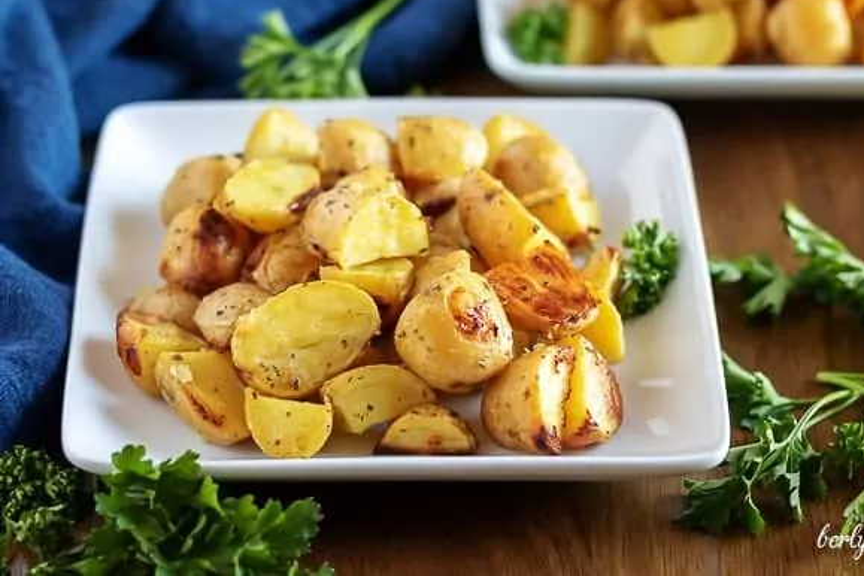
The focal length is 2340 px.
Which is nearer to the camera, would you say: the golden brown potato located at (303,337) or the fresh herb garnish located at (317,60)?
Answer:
The golden brown potato.
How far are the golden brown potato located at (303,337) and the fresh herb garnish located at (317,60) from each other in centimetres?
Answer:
Around 18.7 cm.
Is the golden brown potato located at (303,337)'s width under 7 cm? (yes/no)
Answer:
Yes.
